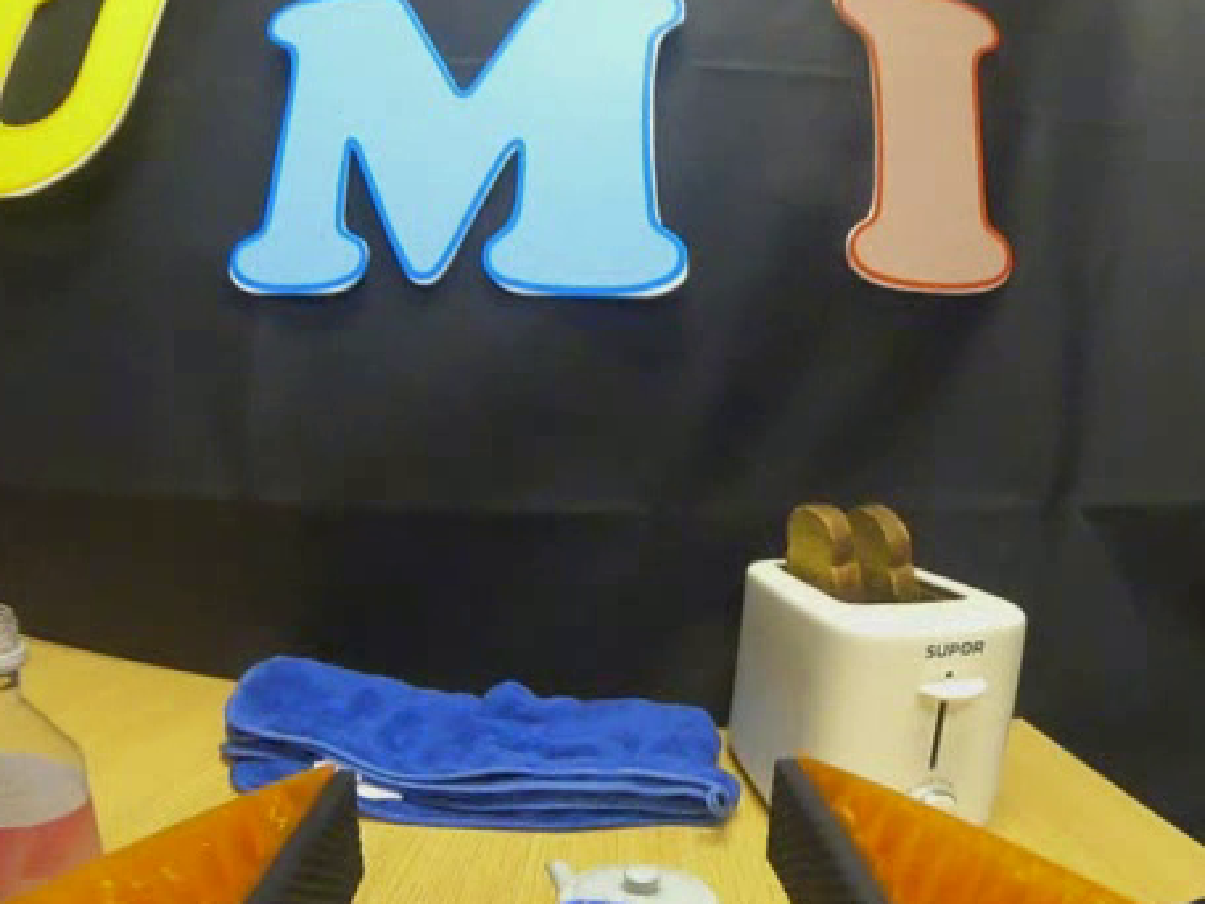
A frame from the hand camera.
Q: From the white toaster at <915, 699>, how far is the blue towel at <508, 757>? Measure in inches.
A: 9.6
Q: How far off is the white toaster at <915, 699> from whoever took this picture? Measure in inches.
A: 14.9
